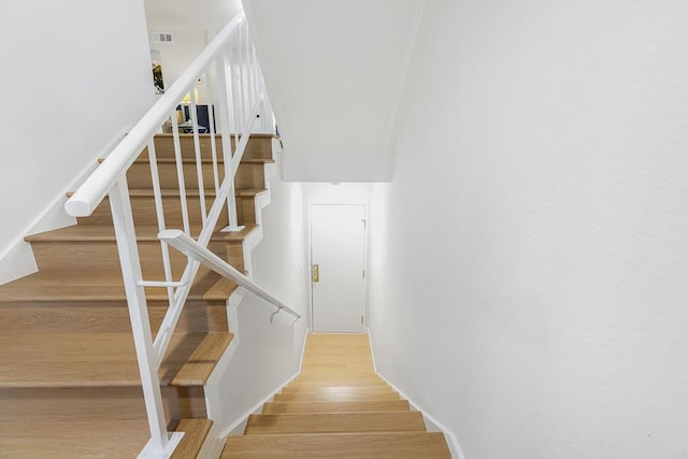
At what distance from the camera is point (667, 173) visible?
17.4 inches

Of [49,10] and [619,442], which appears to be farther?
[49,10]

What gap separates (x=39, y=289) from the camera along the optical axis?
1.42m

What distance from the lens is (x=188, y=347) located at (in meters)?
1.32

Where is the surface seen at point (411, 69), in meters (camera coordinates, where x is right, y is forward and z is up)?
(0.41, 1.91, 0.97)

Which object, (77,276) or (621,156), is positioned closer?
(621,156)

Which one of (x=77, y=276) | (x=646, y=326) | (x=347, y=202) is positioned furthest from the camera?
(x=347, y=202)

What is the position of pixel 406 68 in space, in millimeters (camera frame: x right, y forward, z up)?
(392, 1974, 1005)

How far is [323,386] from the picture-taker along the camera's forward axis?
11.1ft

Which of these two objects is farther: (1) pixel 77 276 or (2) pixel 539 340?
(1) pixel 77 276

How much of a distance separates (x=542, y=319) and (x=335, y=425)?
4.41 ft

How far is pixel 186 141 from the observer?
2238 mm

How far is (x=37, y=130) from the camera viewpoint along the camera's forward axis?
1.69m

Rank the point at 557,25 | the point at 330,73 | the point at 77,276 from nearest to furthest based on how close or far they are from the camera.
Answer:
the point at 557,25 → the point at 77,276 → the point at 330,73

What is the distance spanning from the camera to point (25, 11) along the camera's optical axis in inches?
63.5

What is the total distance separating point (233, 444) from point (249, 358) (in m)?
0.56

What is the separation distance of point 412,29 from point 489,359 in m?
1.70

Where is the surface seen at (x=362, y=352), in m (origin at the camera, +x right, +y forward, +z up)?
(0.26, 4.43, -1.71)

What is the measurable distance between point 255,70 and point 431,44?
1.33 m

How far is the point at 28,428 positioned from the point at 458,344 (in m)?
1.57

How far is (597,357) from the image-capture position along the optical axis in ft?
1.89

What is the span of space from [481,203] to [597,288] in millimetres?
495

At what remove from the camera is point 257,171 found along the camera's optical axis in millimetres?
2107
